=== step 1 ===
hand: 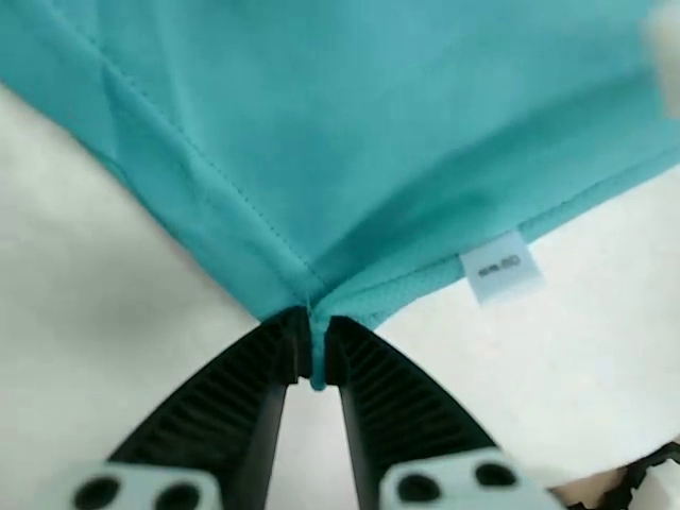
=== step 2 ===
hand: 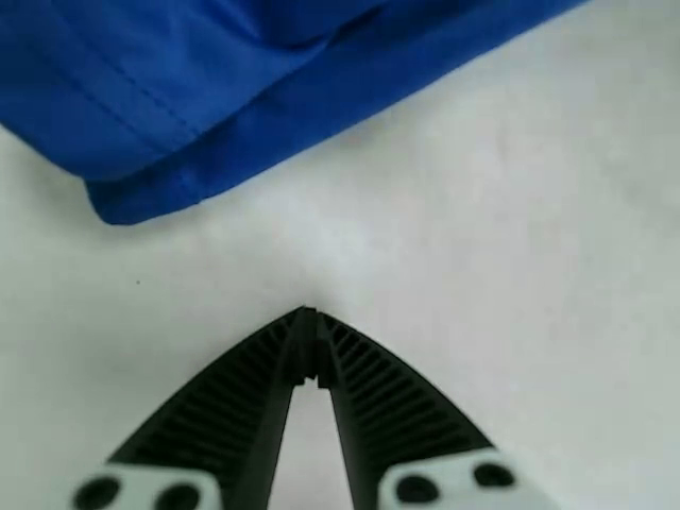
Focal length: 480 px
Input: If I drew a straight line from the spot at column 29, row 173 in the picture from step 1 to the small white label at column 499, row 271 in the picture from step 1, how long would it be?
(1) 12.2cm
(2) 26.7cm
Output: (1)
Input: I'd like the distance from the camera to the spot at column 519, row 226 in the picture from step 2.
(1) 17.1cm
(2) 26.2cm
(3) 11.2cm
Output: (3)
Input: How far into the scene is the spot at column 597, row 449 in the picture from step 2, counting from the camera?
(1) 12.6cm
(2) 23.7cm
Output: (1)
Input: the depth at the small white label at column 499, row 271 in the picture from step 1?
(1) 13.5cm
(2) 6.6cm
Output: (1)
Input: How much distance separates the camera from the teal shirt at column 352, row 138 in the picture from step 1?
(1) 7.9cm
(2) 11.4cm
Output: (2)
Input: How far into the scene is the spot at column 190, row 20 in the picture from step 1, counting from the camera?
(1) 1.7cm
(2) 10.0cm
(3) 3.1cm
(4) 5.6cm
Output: (2)
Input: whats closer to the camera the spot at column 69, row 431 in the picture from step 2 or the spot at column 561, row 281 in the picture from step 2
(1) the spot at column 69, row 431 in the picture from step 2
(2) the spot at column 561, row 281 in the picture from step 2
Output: (2)
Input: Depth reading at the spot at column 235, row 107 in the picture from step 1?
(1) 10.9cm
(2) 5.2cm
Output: (1)
